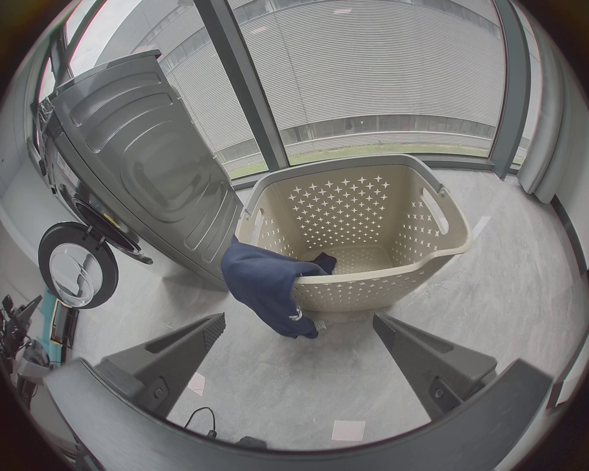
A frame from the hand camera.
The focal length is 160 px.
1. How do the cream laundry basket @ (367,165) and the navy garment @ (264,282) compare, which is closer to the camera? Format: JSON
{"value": "navy garment"}
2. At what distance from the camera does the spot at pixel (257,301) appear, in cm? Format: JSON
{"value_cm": 22.4}
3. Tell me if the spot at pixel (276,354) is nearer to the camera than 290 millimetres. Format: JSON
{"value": false}
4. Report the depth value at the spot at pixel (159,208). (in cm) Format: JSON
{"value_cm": 33.6}
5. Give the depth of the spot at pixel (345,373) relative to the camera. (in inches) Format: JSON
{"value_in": 13.6}
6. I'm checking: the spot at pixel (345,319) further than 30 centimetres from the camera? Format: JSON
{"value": true}
